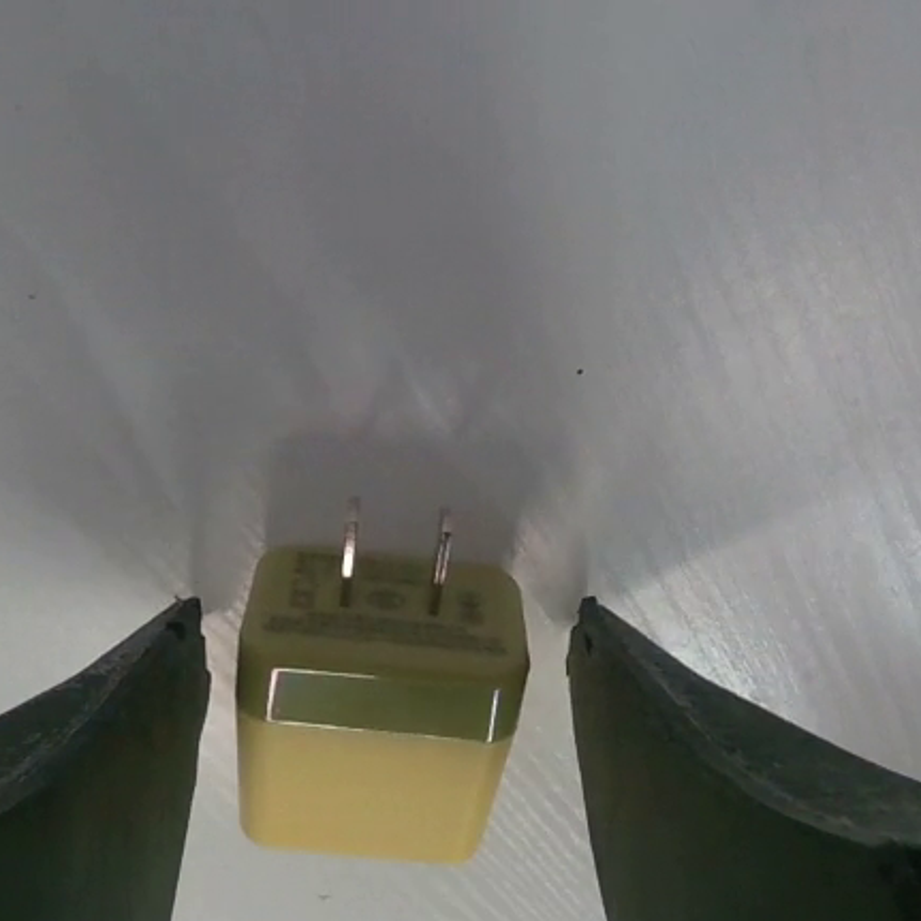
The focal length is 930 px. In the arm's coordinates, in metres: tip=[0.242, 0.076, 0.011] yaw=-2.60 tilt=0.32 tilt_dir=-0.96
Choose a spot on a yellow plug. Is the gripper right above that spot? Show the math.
Yellow plug: pixel (379, 727)
Spot straight below the gripper: (389, 617)
Gap right in the image ≈ -0.001 m
Gap up in the image ≈ -0.003 m
Image right, in the arm's axes = (cos(yaw), sin(yaw)) = (cos(-2.60), sin(-2.60)) = (-0.857, -0.516)
Image up, in the arm's axes = (-sin(yaw), cos(yaw)) = (0.516, -0.857)
Move = gap right · image right + gap up · image up = -0.001 · (-0.857, -0.516) + (-0.003) · (0.516, -0.857) = (-0.001, 0.003) m
Target = tip + move = (0.242, 0.076) + (-0.001, 0.003) = (0.241, 0.079) m
Length of the move = √((-0.001)² + 0.003²) = 0.003 m
Lined up (within 0.02 m)? 0.003 < 0.02, so yes
